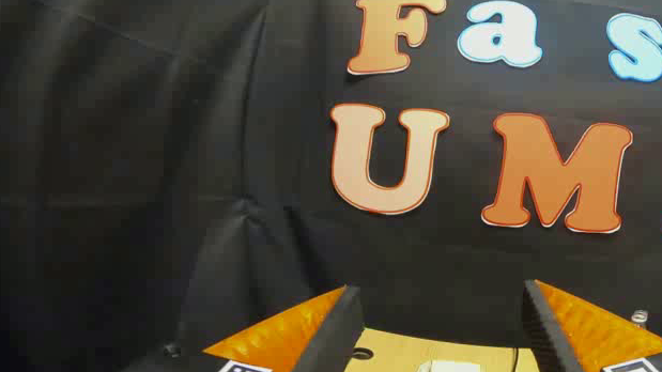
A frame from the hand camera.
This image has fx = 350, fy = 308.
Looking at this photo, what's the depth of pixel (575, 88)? 0.660 m
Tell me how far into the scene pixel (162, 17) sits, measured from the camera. 0.678 m
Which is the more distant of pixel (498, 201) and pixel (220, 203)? Pixel (220, 203)
